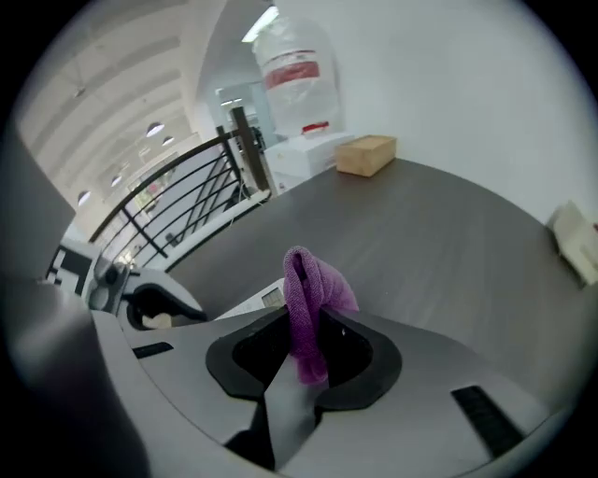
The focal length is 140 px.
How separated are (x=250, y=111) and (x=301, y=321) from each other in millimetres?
5146

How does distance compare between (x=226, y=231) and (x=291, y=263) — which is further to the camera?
(x=226, y=231)

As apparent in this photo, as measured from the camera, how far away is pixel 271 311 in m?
0.09

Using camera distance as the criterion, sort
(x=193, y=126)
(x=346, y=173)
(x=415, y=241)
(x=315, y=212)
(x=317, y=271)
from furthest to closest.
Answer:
(x=193, y=126), (x=346, y=173), (x=315, y=212), (x=415, y=241), (x=317, y=271)

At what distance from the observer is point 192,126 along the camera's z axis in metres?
2.70

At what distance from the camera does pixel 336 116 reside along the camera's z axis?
0.44 metres

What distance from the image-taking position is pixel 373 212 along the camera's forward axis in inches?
10.21

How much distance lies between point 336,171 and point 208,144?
5.563ft

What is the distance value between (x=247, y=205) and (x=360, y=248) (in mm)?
2025

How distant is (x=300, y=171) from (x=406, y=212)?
366 millimetres

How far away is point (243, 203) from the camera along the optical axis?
1.95 m

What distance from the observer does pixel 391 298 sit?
0.15 metres

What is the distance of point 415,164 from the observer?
38.4 cm

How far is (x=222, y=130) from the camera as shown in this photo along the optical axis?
6.967 feet

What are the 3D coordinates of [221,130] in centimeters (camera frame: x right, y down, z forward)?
(-161.6, -209.8, 211.4)

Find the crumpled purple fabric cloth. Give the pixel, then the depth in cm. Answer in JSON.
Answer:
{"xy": [317, 285], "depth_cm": 10.3}

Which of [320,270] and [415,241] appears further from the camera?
[415,241]

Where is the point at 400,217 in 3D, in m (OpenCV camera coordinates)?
(0.180, -0.039, 0.236)
